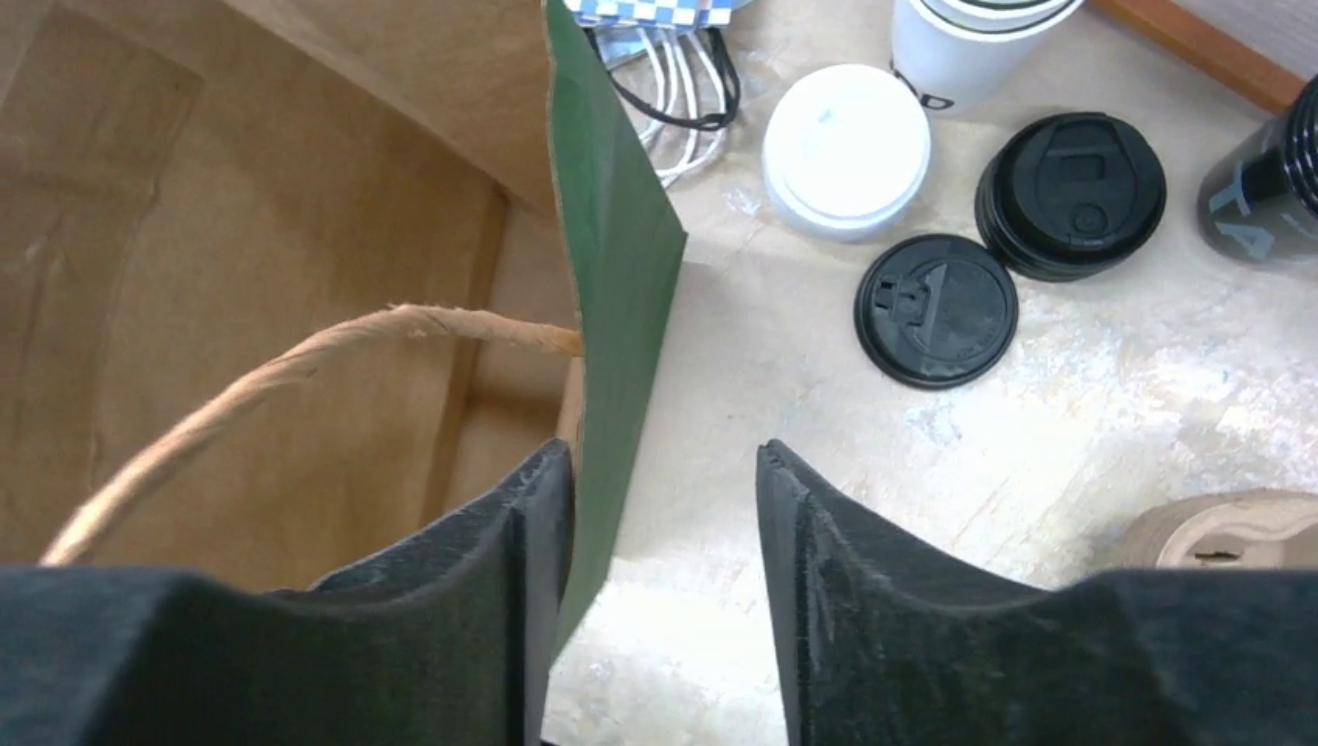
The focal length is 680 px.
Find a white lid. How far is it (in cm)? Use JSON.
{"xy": [849, 125], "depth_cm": 36.2}
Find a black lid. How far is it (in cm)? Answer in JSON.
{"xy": [936, 296], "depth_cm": 38.0}
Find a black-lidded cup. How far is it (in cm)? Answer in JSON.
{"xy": [1261, 187], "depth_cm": 30.2}
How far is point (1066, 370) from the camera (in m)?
0.38
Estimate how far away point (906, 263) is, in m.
0.38
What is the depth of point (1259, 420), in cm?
36.2
